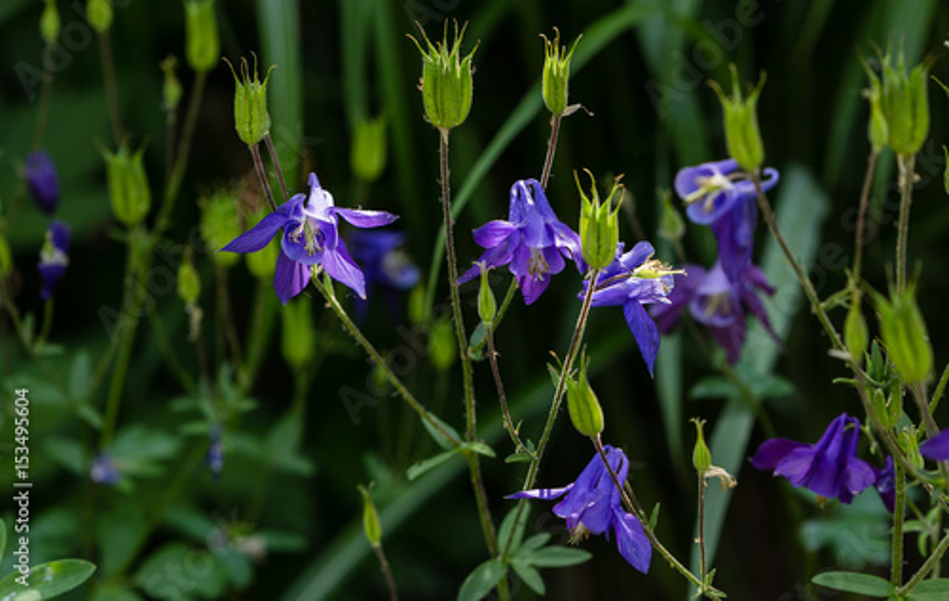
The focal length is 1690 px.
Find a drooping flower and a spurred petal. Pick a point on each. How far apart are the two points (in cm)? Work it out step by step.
Drooping flower: at (310, 241), depth: about 41.5 cm
Spurred petal: at (642, 330), depth: about 41.7 cm
Offset in the image plane: about 8.5 cm
Depth offset = 41.7 - 41.5 = 0.2 cm
Distance = sqrt(offset in the image plane^2 + depth offset^2) = sqrt(8.5^2 + 0.2^2) = 8.5 cm
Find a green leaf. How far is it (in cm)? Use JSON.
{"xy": [856, 584], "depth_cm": 42.1}
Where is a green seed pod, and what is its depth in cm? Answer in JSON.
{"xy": [445, 80], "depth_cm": 40.9}
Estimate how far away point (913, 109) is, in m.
0.381
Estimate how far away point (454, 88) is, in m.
0.410
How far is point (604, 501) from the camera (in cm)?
41.7
